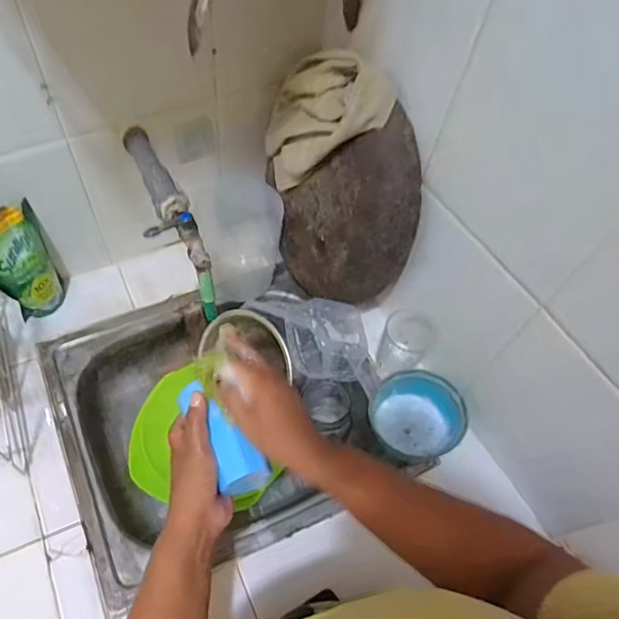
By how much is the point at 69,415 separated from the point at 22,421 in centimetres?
6.1

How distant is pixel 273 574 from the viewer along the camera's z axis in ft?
1.665

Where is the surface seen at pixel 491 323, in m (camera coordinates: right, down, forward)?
(0.196, 0.024, 0.562)

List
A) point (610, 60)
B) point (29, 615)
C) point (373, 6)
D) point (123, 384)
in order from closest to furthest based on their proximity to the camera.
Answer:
point (610, 60), point (29, 615), point (373, 6), point (123, 384)

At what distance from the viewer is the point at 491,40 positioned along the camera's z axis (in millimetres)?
456

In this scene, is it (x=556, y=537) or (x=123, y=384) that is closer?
(x=556, y=537)

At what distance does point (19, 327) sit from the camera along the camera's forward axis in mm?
657

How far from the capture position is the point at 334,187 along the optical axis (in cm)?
60.2

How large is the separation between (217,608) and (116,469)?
257 millimetres

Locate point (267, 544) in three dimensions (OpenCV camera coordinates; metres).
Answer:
(-0.053, 0.283, 0.524)

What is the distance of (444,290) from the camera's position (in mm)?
607

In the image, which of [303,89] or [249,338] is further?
[249,338]

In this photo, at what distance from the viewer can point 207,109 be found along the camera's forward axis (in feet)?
2.144

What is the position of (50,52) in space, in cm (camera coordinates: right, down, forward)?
(-27.5, -26.0, 50.2)

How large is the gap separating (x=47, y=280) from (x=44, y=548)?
0.354 m

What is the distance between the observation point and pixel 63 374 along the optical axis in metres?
0.615

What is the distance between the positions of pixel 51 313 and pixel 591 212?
66.7cm

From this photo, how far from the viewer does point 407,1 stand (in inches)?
20.54

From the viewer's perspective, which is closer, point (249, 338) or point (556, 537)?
point (556, 537)

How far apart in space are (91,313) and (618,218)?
64.3cm

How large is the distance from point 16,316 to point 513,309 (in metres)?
0.666

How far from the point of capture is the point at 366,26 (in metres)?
0.588

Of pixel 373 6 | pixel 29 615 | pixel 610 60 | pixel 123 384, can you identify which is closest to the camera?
pixel 610 60
